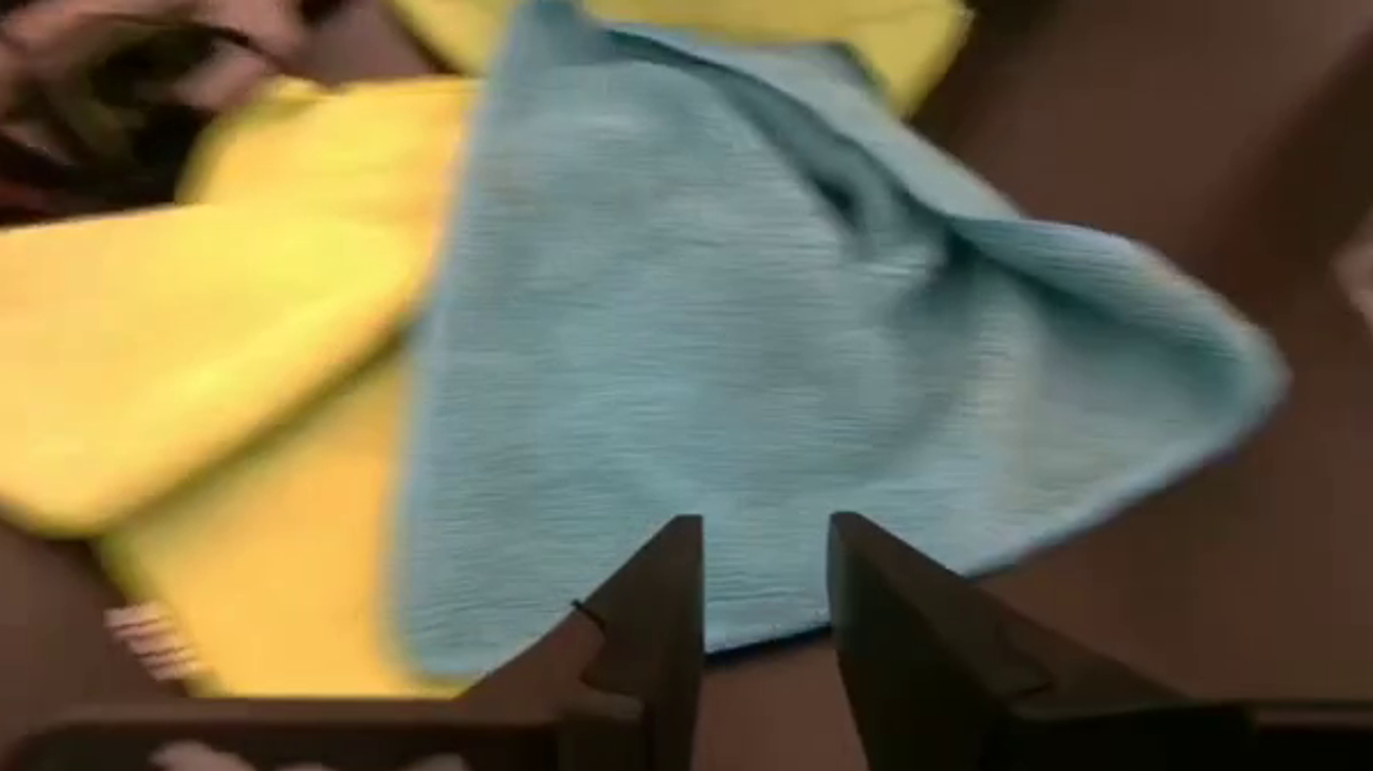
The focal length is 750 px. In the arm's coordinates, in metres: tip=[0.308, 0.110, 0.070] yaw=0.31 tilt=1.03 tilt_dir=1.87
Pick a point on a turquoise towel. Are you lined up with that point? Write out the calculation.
Turquoise towel: at (758, 345)
Where the gripper would land if it went straight down: (730, 711)
Gap right in the image: about 0.011 m
Gap up in the image: about 0.103 m
Image right, in the arm's axes = (cos(yaw), sin(yaw)) = (cos(0.31), sin(0.31)) = (0.952, 0.305)
Image up, in the arm's axes = (-sin(yaw), cos(yaw)) = (-0.305, 0.952)
Move = gap right * image right + gap up * image up = 0.011 * (0.952, 0.305) + 0.103 * (-0.305, 0.952) = (-0.021, 0.101) m
New position = tip + move = (0.308, 0.110) + (-0.021, 0.101) = (0.287, 0.211) m
Distance to move = sqrt((-0.021)^2 + 0.101^2) = 0.103 m
Lined up (within 0.02 m)? 0.103 >= 0.02, so no
